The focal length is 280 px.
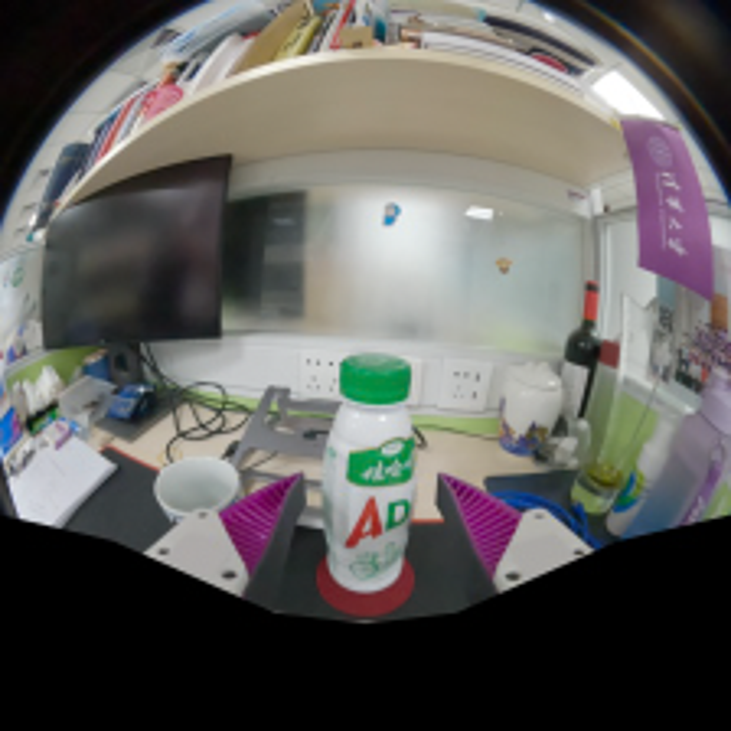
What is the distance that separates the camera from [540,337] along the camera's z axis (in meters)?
0.45

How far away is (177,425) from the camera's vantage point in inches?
16.61

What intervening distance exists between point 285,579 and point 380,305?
1.369ft

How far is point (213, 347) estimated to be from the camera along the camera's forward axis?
48.6 cm

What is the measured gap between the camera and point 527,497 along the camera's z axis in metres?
0.29

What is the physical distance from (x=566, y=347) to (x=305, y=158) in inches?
21.48

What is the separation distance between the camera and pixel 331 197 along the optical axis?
16.65 inches

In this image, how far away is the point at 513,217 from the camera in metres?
0.39

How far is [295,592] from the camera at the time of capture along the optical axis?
0.18 m

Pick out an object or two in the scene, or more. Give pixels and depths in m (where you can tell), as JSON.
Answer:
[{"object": "dark desk mat", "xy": [132, 517]}, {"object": "white cup", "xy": [197, 491], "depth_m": 0.214}, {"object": "white bottle", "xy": [376, 484], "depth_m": 0.147}, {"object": "wall socket strip", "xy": [311, 367], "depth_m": 0.470}, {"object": "dark bottle", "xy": [589, 347], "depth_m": 0.345}, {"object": "dark monitor", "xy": [132, 256]}]

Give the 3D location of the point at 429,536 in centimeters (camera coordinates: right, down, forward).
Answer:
(6.6, 18.4, 25.8)

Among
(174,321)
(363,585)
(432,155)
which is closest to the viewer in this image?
(363,585)

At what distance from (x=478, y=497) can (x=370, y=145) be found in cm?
47.7

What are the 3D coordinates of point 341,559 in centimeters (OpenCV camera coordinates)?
(-1.9, 14.2, 17.1)

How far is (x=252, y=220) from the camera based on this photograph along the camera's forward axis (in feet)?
1.47

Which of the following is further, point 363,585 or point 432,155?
point 432,155

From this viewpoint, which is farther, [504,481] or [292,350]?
[292,350]

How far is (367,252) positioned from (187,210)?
12.76 inches
